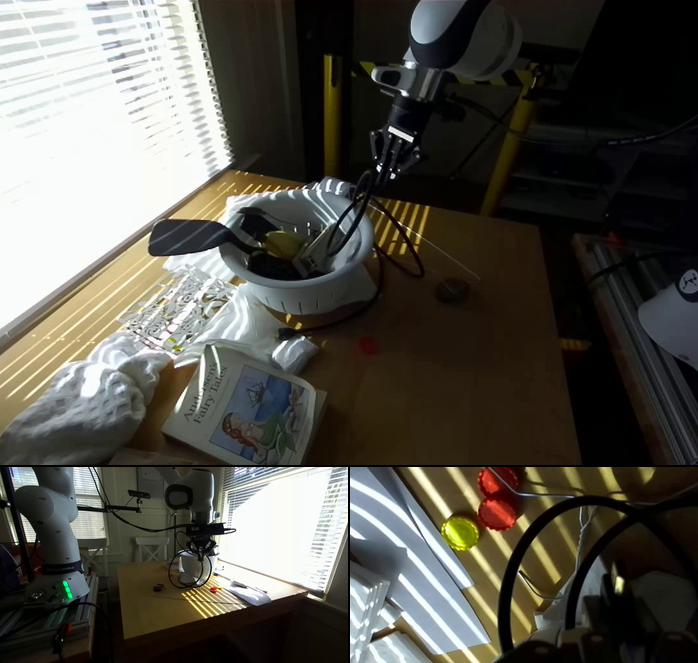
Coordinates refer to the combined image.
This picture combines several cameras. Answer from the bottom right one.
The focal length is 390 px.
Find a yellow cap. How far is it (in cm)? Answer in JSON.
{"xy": [460, 532], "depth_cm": 33.0}
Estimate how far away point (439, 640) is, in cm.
42.2
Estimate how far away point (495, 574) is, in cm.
36.4
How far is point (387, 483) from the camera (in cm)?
30.8
